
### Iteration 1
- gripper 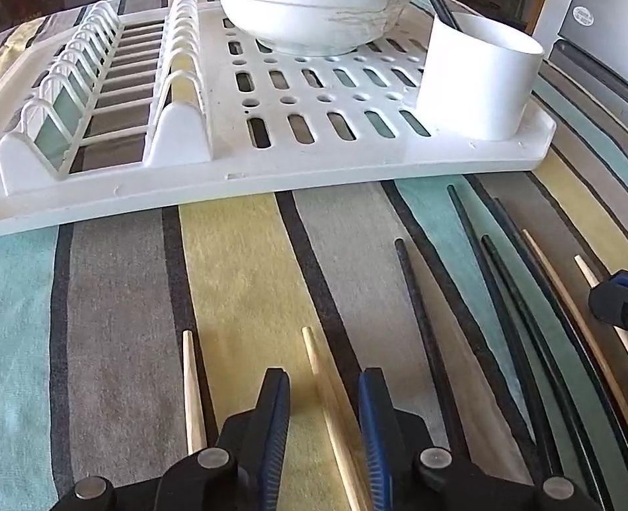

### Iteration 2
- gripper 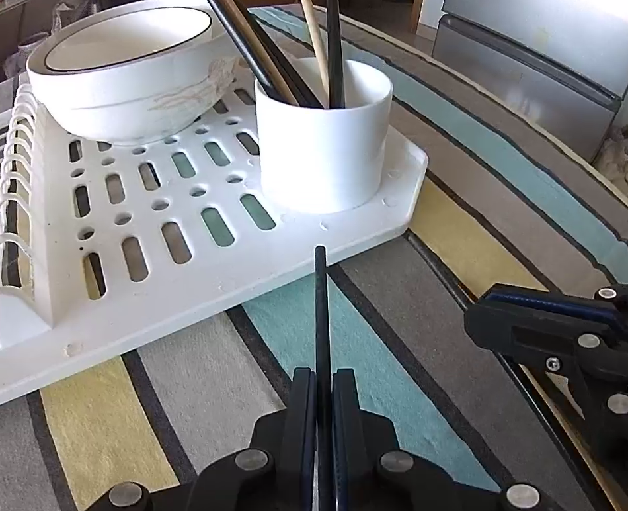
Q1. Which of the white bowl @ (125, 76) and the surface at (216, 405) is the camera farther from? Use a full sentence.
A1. Comparing the surface at (216, 405) and the white bowl @ (125, 76), the more distant object is the white bowl @ (125, 76).

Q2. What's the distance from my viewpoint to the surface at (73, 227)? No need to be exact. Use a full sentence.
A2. The distance between the lens and the surface at (73, 227) is 8 in.

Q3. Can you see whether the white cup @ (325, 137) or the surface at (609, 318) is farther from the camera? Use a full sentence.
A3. Seen from the camera, of the white cup @ (325, 137) and the surface at (609, 318) the further one is the white cup @ (325, 137).

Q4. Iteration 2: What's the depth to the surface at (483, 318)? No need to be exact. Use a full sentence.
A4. From the lens, the surface at (483, 318) is about 5 in away.

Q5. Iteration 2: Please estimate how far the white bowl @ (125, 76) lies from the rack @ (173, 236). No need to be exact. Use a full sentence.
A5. The 3D distance between the white bowl @ (125, 76) and the rack @ (173, 236) comes to 4 in.

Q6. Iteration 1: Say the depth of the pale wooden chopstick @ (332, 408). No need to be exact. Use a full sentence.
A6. The camera sees the pale wooden chopstick @ (332, 408) at a depth of 5 in.

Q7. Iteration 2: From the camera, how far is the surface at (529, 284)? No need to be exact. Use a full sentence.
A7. Looking through the camera, the surface at (529, 284) is about 8 in away.

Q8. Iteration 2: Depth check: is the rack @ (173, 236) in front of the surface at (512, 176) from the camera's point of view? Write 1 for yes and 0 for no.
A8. 1

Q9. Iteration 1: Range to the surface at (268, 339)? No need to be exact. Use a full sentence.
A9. The camera depth at the surface at (268, 339) is 6 in.

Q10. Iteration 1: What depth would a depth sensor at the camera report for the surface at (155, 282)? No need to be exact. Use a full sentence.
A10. The surface at (155, 282) is at a depth of 6 in.

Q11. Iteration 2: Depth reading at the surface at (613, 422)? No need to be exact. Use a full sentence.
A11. Along the camera's viewing axis, the surface at (613, 422) is 3 in out.

